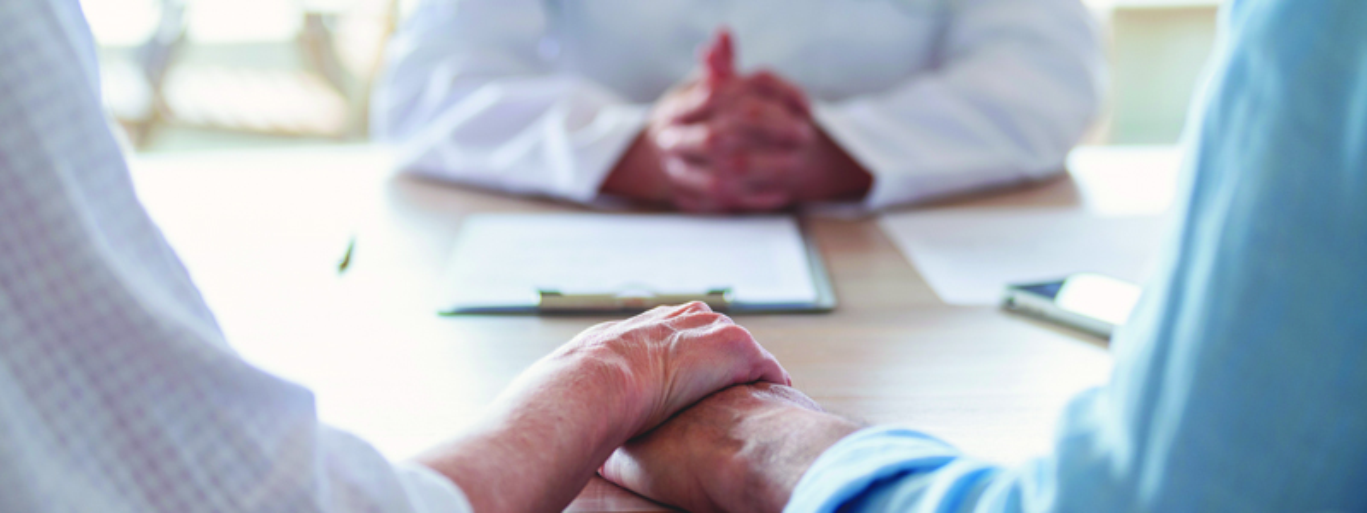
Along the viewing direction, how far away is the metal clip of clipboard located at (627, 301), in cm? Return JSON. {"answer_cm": 69.0}
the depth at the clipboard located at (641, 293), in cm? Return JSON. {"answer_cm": 69.6}
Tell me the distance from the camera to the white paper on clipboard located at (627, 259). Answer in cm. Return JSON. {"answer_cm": 77.8}
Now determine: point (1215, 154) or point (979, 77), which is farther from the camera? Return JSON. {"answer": "point (979, 77)"}
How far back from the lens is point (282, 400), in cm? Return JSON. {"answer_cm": 43.6}
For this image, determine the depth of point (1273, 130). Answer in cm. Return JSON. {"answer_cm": 38.2}
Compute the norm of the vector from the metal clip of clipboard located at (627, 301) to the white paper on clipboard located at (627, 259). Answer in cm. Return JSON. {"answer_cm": 9.1}
